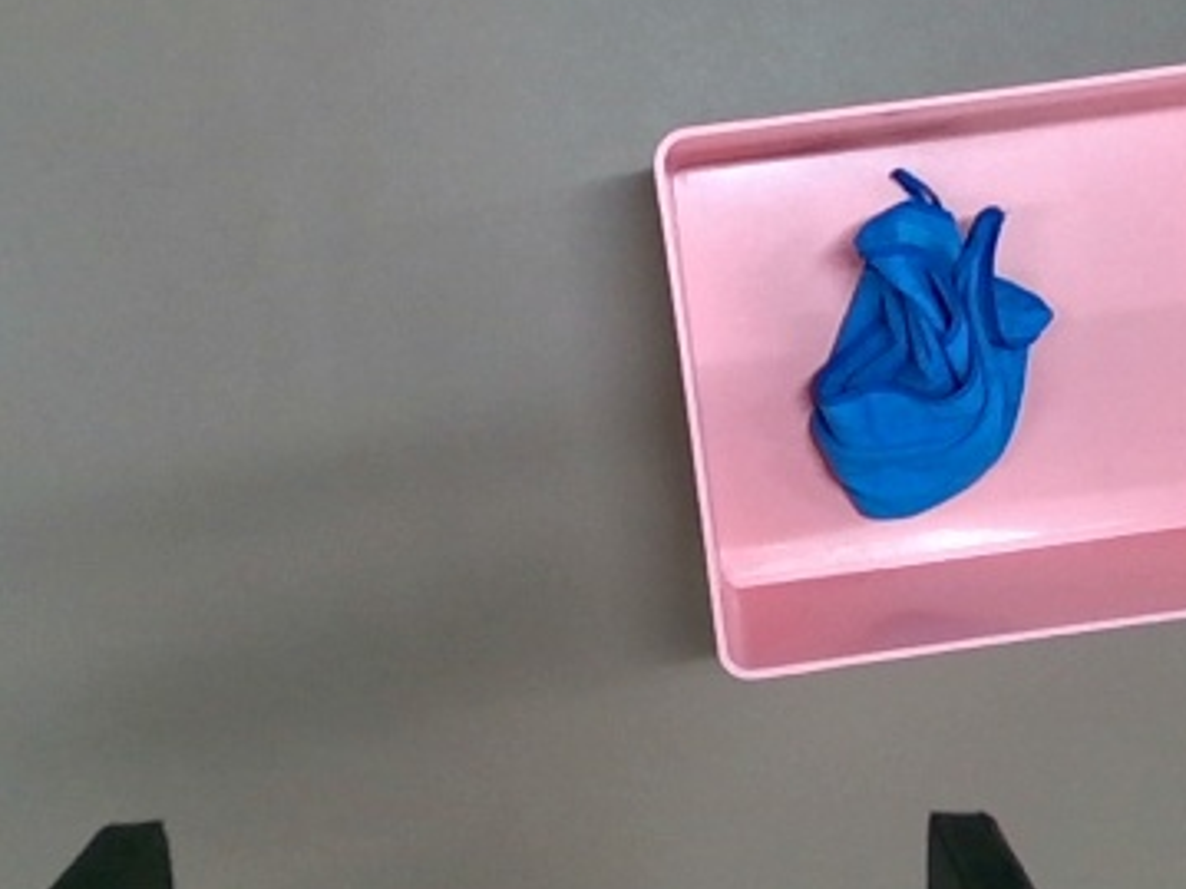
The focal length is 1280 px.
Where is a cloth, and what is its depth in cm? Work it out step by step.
Location: (920, 371)
Opposite edges: (875, 516), (975, 215)
Apparent span = sqrt((975 - 875)^2 + (516 - 215)^2) = 317 px
Real span ≈ 15.6 cm
Distance = focal length * real span / apparent span = 1280 * 15.6 / 317 = 63.0 cm
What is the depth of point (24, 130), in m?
0.62
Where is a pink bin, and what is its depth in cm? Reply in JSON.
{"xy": [1058, 599], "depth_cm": 59.4}
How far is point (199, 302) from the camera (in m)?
0.63
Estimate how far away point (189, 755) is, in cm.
66.3
